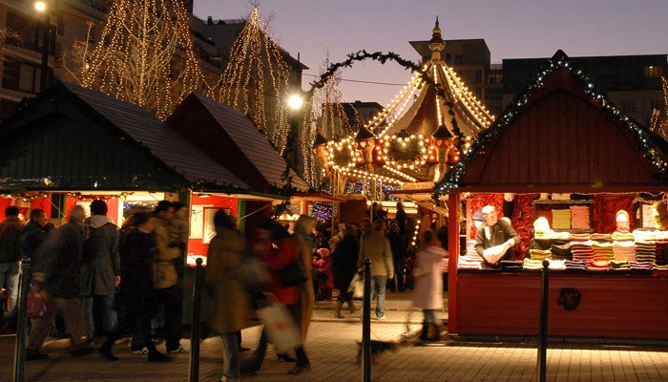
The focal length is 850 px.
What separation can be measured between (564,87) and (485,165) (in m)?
1.70

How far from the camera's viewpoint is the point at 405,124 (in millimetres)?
20922

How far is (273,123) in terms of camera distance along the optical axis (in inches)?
1946

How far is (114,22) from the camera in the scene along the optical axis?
30406 mm

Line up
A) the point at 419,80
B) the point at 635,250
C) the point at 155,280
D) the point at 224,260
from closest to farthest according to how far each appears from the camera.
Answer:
the point at 224,260, the point at 155,280, the point at 635,250, the point at 419,80

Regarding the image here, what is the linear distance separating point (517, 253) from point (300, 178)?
5898 millimetres

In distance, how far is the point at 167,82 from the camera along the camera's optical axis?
34.6 m

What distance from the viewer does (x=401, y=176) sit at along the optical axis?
23141mm

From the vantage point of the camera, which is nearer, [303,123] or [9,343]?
[9,343]

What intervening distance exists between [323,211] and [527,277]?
2757 centimetres

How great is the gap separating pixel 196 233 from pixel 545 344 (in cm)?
961

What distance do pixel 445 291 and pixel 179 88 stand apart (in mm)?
21770

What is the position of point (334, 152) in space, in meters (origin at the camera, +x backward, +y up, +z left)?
(-19.23, 0.87, -0.01)

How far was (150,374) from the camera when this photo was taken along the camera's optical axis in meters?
9.63

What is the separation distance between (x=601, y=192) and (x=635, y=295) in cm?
161

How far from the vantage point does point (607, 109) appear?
1280 centimetres

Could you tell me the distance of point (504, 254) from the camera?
527 inches

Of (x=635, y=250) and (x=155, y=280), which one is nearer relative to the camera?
(x=155, y=280)

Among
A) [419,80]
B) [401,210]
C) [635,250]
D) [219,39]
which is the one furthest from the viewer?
[219,39]

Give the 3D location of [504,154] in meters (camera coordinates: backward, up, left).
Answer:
(-13.28, 0.57, -2.65)

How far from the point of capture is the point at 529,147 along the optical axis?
13.2 meters

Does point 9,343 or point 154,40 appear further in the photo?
point 154,40

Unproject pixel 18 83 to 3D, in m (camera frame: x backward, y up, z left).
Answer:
(-46.78, 5.88, 17.28)
